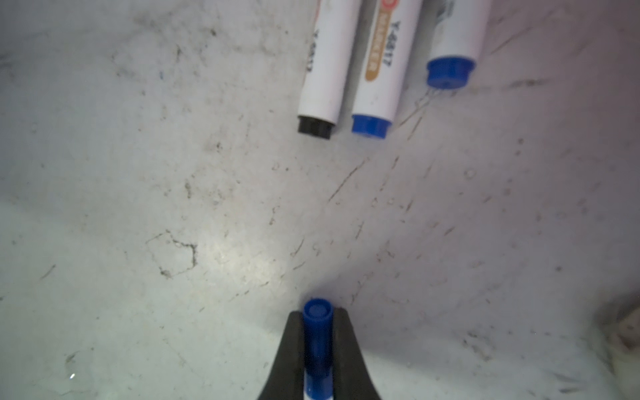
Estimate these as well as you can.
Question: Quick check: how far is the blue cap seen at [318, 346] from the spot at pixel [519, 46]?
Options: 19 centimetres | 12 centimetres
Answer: 12 centimetres

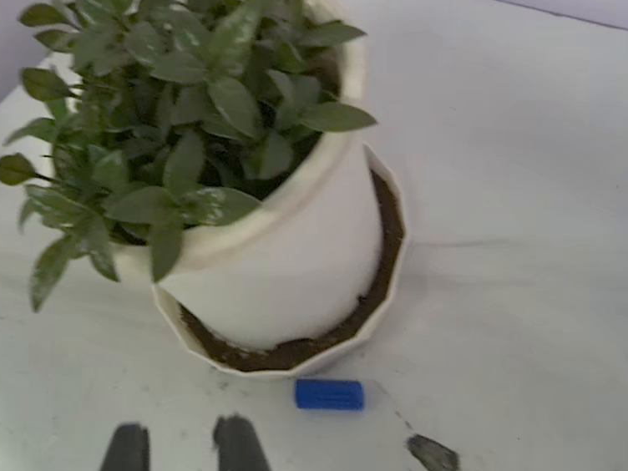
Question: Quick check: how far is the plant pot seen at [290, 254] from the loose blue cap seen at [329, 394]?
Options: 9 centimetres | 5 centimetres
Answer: 9 centimetres

